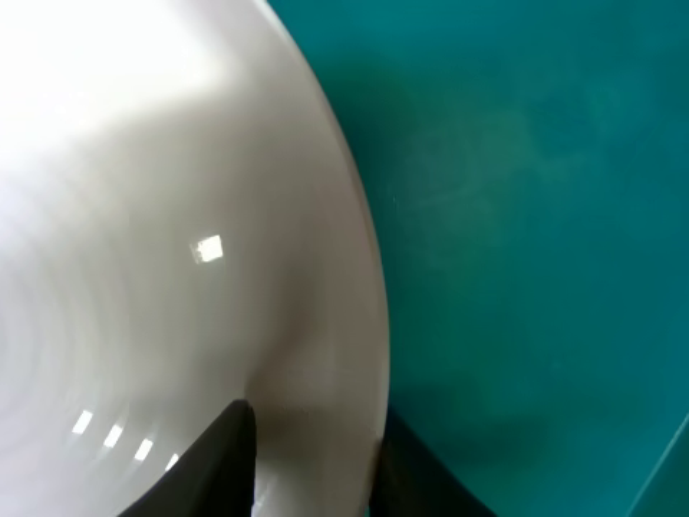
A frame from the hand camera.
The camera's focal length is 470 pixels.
Taking depth into account, what's the distance between pixel [85, 150] and pixel [326, 152]? Reply in plain English.
That's roughly 47 millimetres.

What's the distance to pixel [491, 32] from the camera position? Reply in plain English.
Maybe 94 millimetres.

If I'm looking through this camera, how far away is pixel [85, 150]? Reply in plain English.
That's 87 millimetres.

What is the distance between pixel [491, 32] and pixel [203, 92], measured point to point? Reply in plain English.
Just about 58 millimetres.

